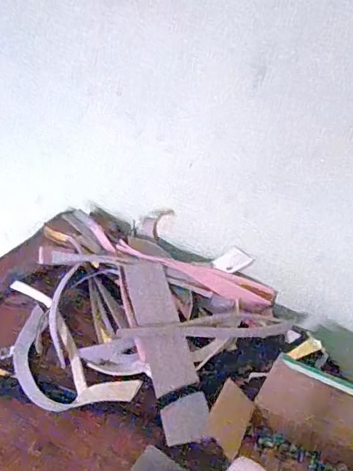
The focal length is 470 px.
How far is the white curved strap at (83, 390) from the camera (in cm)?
50.0
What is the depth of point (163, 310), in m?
0.51
